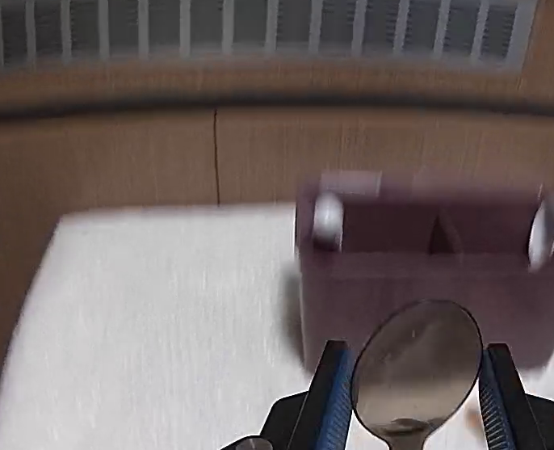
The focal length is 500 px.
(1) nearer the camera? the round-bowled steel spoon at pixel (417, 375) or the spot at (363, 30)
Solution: the round-bowled steel spoon at pixel (417, 375)
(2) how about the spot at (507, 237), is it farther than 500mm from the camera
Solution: nope
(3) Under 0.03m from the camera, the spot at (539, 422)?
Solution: nope
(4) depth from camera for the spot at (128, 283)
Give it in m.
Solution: approximately 0.401m
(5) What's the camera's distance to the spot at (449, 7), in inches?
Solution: approximately 15.3in
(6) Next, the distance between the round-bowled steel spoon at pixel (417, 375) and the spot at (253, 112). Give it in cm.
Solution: approximately 36.6cm
